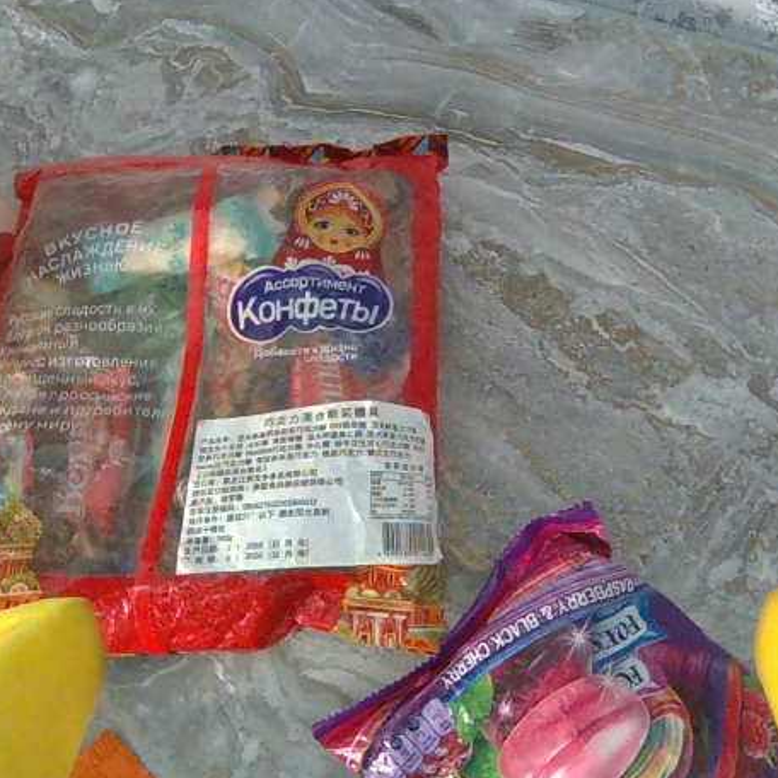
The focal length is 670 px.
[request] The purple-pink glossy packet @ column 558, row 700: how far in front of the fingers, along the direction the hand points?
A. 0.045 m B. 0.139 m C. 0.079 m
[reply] C. 0.079 m
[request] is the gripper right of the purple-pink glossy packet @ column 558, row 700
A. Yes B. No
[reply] B. No
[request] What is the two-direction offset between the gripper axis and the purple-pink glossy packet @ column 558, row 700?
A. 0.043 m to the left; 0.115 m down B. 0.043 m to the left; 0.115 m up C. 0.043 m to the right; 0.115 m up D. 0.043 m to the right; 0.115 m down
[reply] D. 0.043 m to the right; 0.115 m down
